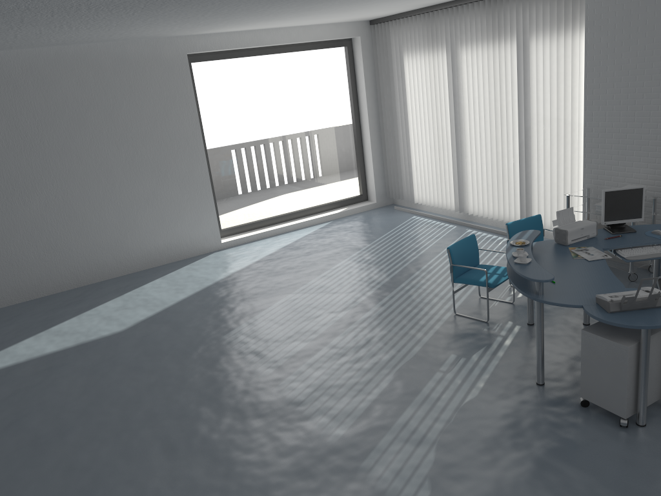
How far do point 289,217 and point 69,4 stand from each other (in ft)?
19.2

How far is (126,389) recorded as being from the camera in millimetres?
5146

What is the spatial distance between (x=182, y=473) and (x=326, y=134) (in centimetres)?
709

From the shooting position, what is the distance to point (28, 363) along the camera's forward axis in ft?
19.3

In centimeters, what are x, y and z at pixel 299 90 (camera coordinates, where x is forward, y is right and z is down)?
(957, -51, -264)

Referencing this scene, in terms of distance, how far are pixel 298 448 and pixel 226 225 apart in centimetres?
584

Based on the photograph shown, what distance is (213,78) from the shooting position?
28.9ft

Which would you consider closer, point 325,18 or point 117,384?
point 117,384

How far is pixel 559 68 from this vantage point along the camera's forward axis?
6741 millimetres

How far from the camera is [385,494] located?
3510 millimetres

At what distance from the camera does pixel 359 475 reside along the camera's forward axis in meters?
3.70

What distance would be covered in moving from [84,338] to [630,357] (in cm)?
539

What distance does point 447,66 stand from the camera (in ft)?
27.1

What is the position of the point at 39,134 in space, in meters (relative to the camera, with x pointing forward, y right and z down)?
(7.48, -3.80, -1.48)

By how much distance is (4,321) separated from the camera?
7143mm

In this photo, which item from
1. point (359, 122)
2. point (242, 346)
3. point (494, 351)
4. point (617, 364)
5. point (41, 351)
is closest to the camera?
point (617, 364)

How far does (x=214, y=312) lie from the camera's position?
661 cm

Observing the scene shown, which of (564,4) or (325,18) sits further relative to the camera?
(325,18)

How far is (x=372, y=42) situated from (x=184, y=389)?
6948 millimetres

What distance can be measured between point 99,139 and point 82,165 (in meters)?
0.41

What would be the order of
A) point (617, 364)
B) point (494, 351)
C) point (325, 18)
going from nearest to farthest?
point (617, 364) < point (494, 351) < point (325, 18)

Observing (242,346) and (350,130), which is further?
(350,130)

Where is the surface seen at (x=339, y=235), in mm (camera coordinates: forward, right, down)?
(9044, 148, -199)
